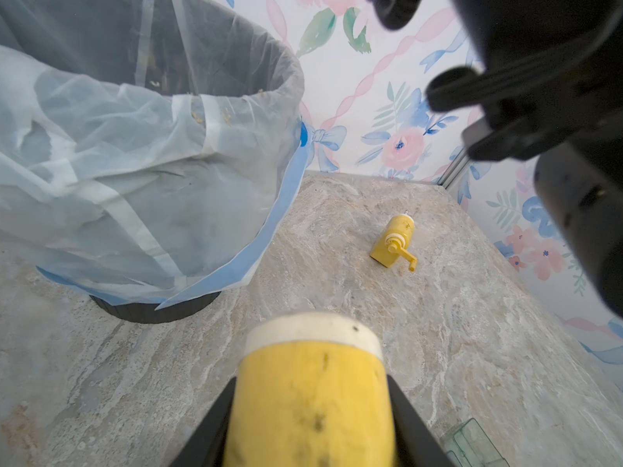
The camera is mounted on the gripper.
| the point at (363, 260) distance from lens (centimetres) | 51.1 |
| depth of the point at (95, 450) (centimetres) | 23.4 |
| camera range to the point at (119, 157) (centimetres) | 12.3 |
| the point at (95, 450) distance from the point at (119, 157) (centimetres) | 26.9 |
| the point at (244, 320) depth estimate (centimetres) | 35.7 |
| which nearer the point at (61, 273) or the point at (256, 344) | point at (256, 344) |
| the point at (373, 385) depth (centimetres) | 7.2 |
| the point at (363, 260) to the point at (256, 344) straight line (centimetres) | 45.0 |
